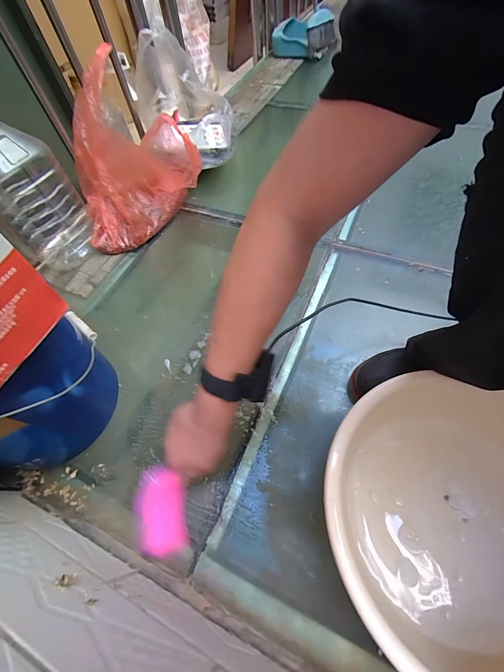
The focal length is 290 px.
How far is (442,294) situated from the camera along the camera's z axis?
591 millimetres

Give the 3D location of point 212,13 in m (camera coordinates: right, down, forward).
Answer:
(-0.267, -2.204, 2.004)

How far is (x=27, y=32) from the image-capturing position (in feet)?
2.123

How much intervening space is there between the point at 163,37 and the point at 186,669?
3.847ft

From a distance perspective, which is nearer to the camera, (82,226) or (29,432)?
(29,432)

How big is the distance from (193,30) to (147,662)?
1.951 metres

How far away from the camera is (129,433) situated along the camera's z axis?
50.9cm

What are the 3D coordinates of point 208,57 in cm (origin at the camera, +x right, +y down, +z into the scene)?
(-20.3, -129.1, 136.2)

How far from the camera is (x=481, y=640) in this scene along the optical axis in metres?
0.331

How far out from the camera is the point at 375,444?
44.7cm

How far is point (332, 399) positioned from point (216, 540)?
279 mm

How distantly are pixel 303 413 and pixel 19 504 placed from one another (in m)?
0.451

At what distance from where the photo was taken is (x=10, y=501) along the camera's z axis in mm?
430

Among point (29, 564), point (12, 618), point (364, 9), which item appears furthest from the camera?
point (29, 564)

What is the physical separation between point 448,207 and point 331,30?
1233 millimetres

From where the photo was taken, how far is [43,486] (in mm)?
477

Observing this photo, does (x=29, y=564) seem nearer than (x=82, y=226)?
Yes

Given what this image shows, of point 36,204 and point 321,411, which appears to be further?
point 36,204

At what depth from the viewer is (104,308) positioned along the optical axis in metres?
0.672

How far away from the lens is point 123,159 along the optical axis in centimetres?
67.2

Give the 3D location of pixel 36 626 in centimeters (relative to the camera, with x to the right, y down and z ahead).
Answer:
(-16.3, 22.0, 22.3)

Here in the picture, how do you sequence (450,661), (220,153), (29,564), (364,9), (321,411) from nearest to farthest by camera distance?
(364,9), (29,564), (450,661), (321,411), (220,153)

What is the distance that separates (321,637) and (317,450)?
21.8 cm
